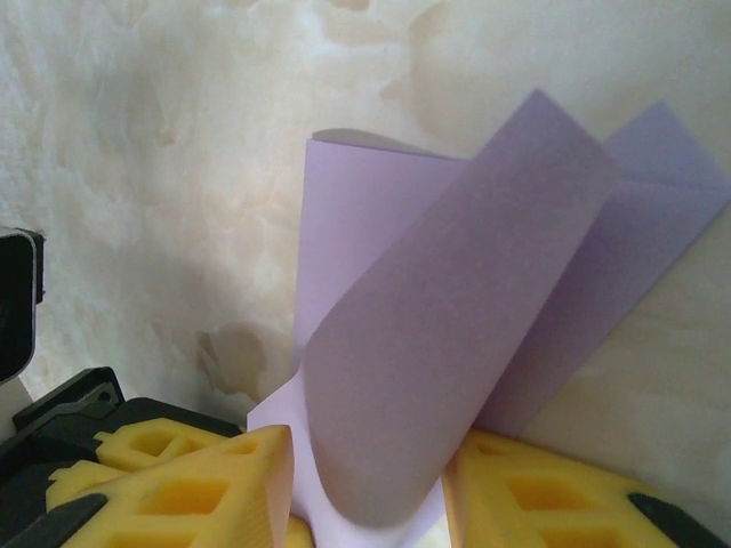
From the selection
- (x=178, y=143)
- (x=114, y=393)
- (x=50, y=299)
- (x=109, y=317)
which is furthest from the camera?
(x=50, y=299)

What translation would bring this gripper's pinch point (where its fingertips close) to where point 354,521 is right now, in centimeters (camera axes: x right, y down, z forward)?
(-0.3, 1.6, 0.2)

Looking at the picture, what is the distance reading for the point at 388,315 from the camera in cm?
8.2

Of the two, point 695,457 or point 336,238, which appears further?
point 336,238

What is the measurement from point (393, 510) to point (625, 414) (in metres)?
0.048

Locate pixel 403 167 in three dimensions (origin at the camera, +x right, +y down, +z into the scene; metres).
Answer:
(0.008, -0.022, 0.089)

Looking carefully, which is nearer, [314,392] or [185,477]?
[185,477]

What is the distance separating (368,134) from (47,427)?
0.400ft

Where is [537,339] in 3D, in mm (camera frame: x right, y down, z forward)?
(30, 11, 78)

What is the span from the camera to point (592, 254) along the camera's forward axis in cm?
7.0

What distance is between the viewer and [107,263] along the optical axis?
0.203m

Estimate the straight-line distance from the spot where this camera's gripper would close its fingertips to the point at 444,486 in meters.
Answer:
0.017

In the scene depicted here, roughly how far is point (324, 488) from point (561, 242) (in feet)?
0.230

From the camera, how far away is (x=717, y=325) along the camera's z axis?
0.061m

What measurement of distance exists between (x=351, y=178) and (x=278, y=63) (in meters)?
0.036

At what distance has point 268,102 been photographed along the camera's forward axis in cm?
11.3

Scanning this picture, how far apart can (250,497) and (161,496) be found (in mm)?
15

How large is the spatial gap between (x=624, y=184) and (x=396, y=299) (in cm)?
4.0

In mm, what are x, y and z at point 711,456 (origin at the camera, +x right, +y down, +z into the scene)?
(50, 26, 64)

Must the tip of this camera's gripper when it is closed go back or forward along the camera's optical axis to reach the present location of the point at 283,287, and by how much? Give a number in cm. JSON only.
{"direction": "forward", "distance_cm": 2.9}

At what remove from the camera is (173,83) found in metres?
0.141

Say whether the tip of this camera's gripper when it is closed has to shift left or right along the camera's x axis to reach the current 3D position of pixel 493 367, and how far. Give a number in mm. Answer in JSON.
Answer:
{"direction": "right", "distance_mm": 21}

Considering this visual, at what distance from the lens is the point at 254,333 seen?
13.6cm

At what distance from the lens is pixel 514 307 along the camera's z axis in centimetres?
7.2

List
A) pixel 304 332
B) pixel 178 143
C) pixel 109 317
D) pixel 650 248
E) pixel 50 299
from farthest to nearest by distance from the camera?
pixel 50 299 → pixel 109 317 → pixel 178 143 → pixel 304 332 → pixel 650 248

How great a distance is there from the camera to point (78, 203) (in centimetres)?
21.6

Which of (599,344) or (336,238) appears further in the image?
(336,238)
